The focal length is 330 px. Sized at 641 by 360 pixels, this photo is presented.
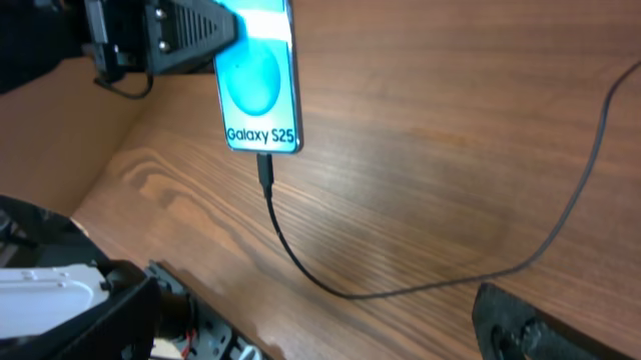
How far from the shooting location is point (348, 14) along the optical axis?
0.65 metres

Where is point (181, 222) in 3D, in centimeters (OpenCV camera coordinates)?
(-25.2, 8.1, 60.2)

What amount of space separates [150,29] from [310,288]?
13.34 inches

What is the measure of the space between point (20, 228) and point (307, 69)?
180.5 cm

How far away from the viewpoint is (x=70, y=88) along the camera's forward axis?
0.73 meters

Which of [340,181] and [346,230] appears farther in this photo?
[340,181]

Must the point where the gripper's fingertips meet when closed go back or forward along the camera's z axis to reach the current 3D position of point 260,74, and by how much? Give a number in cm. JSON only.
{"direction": "forward", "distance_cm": 11.8}

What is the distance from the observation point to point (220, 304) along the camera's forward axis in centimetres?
48.3

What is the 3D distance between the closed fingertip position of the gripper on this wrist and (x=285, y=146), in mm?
139

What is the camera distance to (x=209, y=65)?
0.25 meters

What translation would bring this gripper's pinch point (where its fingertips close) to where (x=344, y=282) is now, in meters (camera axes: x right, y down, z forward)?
(0.034, 0.096, 0.316)

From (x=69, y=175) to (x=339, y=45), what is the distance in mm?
699

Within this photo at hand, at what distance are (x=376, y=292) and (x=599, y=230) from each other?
0.23 m

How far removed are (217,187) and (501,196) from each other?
1.493ft

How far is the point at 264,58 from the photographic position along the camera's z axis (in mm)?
209

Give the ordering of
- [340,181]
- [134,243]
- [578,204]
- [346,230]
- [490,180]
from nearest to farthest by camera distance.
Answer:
[578,204]
[490,180]
[346,230]
[340,181]
[134,243]

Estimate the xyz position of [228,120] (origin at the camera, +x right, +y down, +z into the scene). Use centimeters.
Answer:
(-6.5, -4.3, 23.8)

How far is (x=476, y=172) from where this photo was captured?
395 mm

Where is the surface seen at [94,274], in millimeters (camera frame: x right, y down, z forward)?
(-253, 108, 365)

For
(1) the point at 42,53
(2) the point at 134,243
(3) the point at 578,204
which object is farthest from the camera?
(2) the point at 134,243

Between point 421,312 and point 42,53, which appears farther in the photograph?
point 421,312

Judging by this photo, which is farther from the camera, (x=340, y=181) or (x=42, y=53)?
(x=340, y=181)

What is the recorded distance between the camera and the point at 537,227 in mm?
341

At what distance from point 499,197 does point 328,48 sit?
1.383ft

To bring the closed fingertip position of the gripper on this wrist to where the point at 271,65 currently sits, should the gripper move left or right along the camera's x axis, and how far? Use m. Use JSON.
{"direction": "left", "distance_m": 0.029}

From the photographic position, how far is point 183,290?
49.4 cm

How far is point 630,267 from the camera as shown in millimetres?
295
